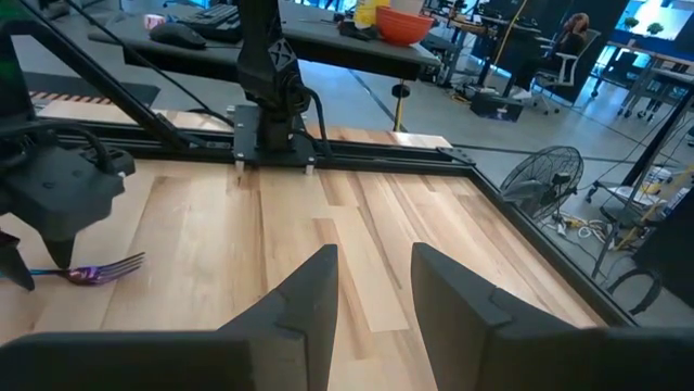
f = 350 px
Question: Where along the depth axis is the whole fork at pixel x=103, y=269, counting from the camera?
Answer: 13.0 in

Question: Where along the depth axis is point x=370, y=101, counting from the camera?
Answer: 140.2 in

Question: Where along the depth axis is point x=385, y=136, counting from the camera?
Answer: 28.4 in

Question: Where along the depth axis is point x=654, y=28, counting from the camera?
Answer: 155.0 in

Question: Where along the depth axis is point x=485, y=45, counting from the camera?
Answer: 172.6 in

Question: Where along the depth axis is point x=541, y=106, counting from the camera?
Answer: 182.5 in

